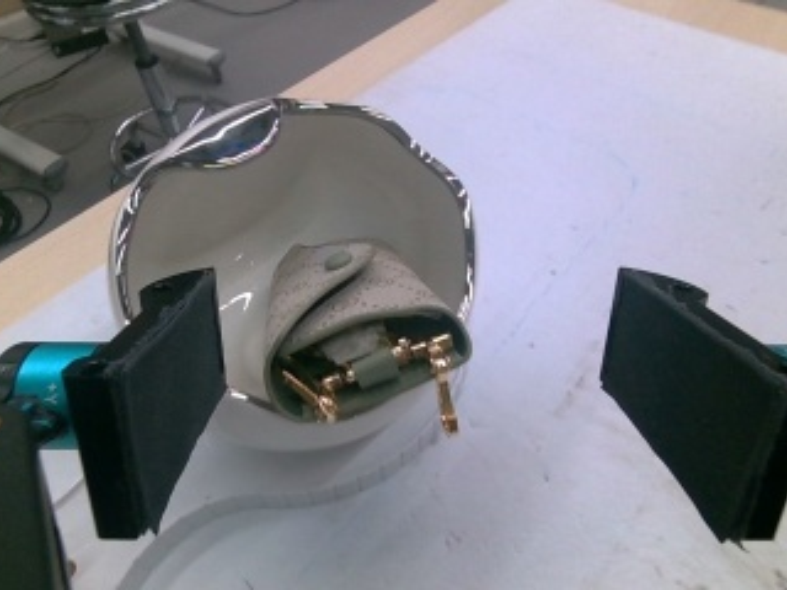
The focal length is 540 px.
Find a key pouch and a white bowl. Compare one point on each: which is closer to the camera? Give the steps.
Key pouch: at (365, 335), depth ≈ 15.9 cm
White bowl: at (288, 173), depth ≈ 23.7 cm
Depths: 15.9 < 23.7
Closer: key pouch
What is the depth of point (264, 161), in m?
0.221
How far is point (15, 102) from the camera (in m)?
1.576
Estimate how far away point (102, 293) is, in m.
0.295
